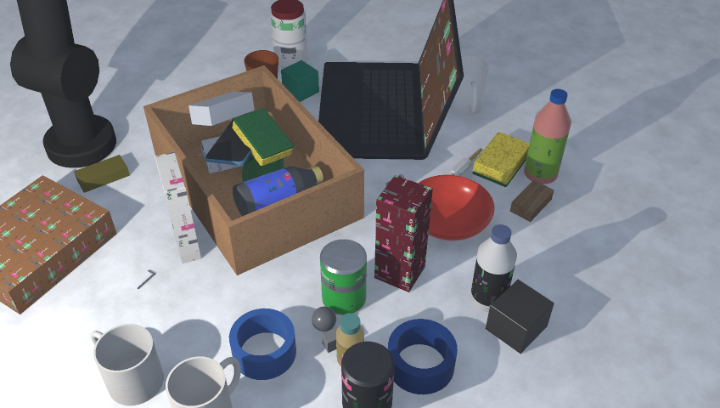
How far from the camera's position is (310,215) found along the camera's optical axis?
1.288 m

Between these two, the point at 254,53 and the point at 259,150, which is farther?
the point at 254,53

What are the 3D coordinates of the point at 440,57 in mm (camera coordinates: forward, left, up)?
(1522, -165, 301)

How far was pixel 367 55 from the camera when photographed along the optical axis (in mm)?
1764

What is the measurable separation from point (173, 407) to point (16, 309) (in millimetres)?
394

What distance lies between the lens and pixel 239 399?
1.106 metres

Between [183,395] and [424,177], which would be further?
[424,177]

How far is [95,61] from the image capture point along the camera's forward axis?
140.0 centimetres

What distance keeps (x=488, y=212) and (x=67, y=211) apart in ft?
2.461

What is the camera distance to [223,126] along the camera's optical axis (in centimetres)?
154.6

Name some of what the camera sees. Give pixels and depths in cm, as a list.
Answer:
- bowl [458, 207]: 139.2 cm
- block [531, 201]: 137.6 cm

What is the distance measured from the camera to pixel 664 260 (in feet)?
4.283

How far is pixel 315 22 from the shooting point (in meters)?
1.870

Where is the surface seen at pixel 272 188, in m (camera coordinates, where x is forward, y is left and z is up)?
(1.308, 0.155, 0.028)

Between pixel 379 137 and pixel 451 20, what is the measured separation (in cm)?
27.5

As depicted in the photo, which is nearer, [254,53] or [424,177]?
[424,177]

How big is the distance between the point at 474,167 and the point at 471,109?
0.517 feet

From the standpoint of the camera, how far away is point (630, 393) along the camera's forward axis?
1116mm
